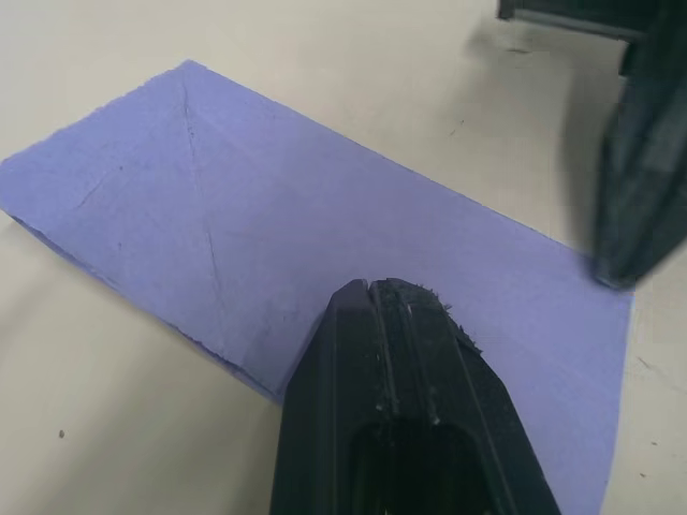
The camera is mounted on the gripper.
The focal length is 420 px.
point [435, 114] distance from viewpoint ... 6 inches
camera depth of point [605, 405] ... 3 inches
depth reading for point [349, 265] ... 4 inches
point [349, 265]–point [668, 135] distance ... 3 inches
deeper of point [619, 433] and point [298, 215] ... point [298, 215]
